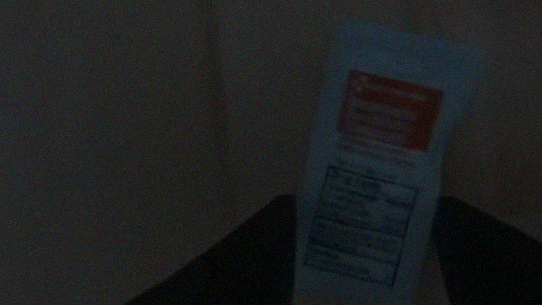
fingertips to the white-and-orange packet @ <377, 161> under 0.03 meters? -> yes
